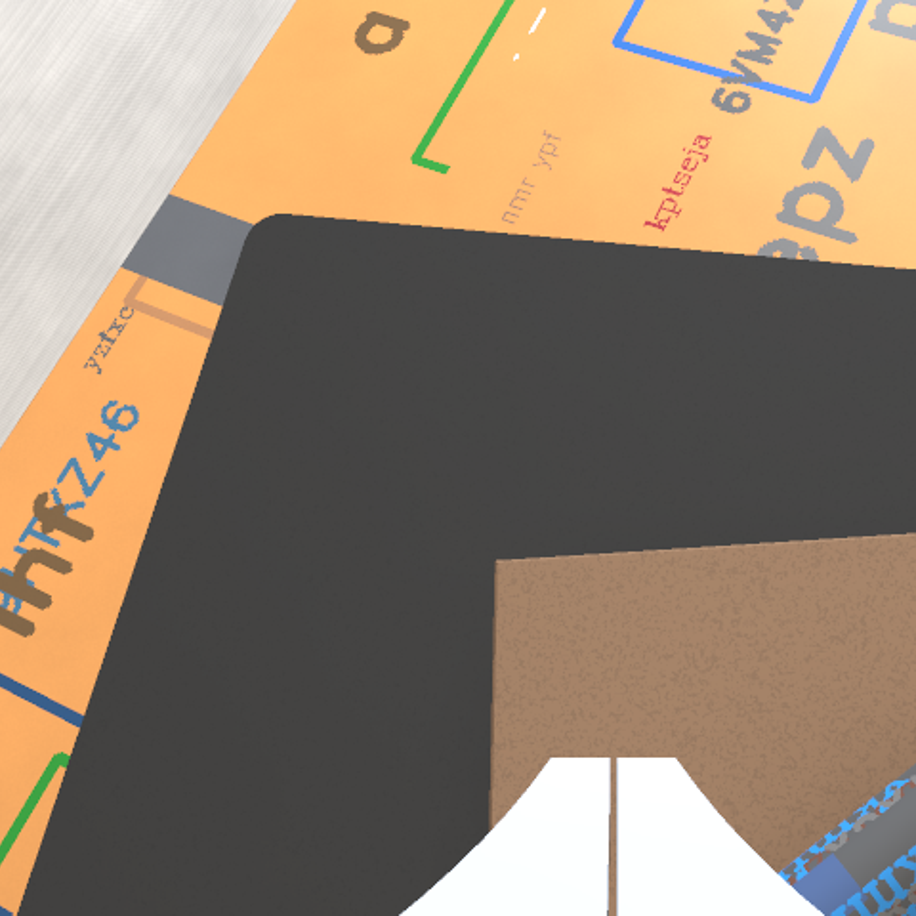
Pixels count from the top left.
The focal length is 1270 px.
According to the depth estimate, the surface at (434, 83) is 42.6 cm from the camera.
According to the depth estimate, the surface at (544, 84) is 42.0 cm from the camera.
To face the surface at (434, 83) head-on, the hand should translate 6.0 cm left and 9.6 cm up.
